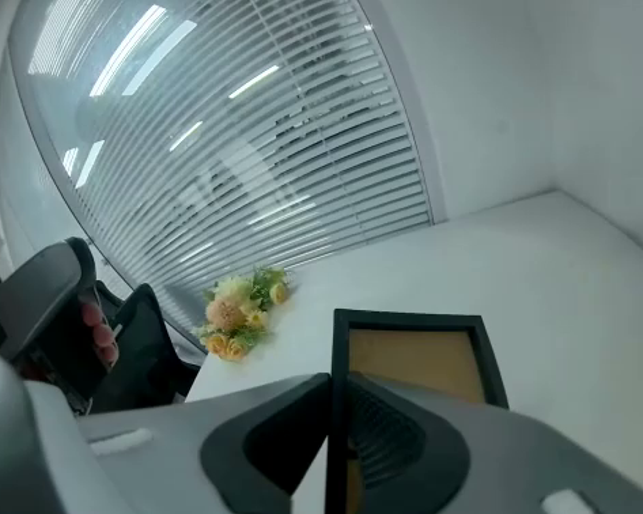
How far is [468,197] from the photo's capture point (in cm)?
34.8

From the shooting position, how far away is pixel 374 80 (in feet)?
0.985

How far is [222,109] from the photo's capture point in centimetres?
35.8

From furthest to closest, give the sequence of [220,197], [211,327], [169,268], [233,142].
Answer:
[169,268], [220,197], [233,142], [211,327]

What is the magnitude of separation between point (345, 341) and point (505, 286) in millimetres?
242

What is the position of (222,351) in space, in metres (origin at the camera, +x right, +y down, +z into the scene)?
(-0.177, 0.163, 0.324)

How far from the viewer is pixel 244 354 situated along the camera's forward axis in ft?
1.093

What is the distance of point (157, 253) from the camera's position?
60.4cm

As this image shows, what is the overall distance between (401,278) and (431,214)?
0.181 meters

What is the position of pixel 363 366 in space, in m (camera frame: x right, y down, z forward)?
(0.023, 0.061, 0.104)

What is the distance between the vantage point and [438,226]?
37.8cm

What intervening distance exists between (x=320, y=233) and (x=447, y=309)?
1.074 ft

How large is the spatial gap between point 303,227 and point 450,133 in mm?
362

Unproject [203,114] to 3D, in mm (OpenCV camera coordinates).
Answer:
(-256, -305, 366)

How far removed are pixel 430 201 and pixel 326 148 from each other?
23.4 centimetres

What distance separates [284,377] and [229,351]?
124 millimetres

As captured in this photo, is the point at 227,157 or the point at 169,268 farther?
the point at 169,268

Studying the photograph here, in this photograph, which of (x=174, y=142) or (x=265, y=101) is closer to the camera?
(x=265, y=101)

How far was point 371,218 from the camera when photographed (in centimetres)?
44.1

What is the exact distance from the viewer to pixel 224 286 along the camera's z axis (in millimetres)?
393

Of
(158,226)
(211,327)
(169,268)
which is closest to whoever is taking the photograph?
(211,327)

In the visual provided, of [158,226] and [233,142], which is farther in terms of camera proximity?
[158,226]

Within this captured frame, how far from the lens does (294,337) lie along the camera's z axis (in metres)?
0.317
